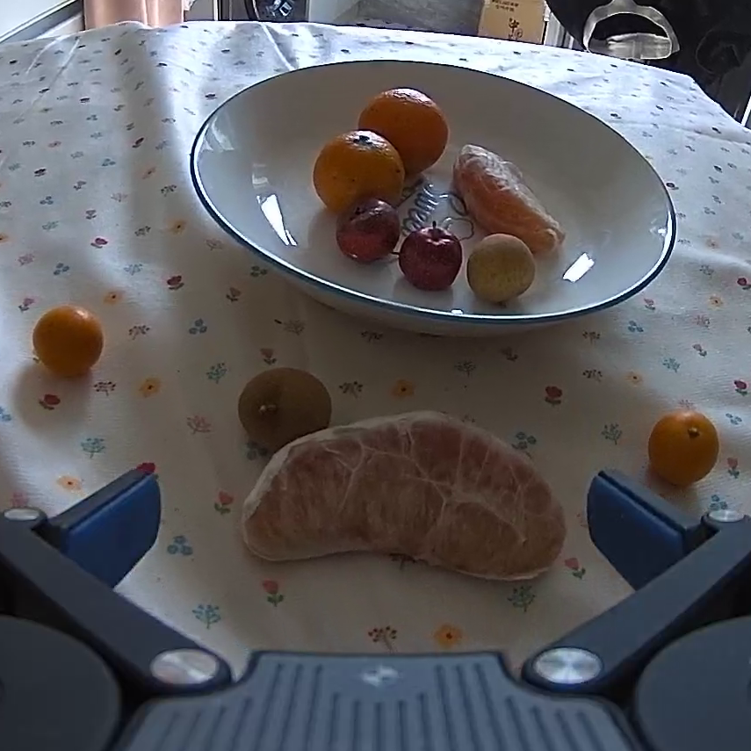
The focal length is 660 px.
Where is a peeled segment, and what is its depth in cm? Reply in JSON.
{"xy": [425, 486], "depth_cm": 17.9}
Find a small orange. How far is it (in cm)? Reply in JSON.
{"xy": [357, 164], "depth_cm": 26.7}
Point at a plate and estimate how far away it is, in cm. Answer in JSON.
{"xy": [254, 153], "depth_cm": 29.1}
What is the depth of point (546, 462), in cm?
20.8
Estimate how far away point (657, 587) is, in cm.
7.3
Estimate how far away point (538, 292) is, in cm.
25.8
